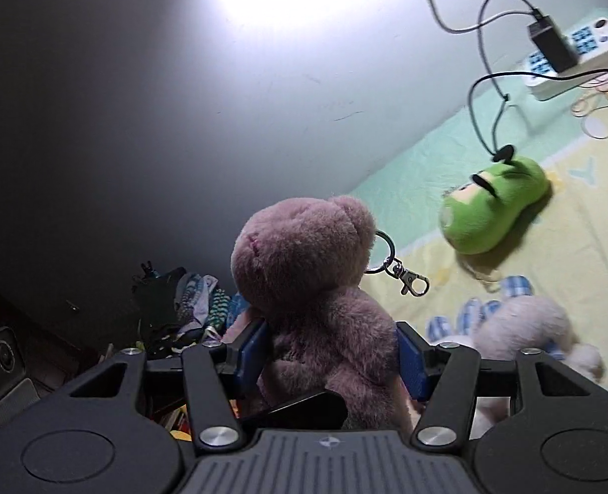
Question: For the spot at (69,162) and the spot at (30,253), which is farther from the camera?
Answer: the spot at (30,253)

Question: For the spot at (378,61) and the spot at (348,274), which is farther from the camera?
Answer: the spot at (378,61)

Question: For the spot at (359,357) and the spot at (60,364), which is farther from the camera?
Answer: the spot at (60,364)

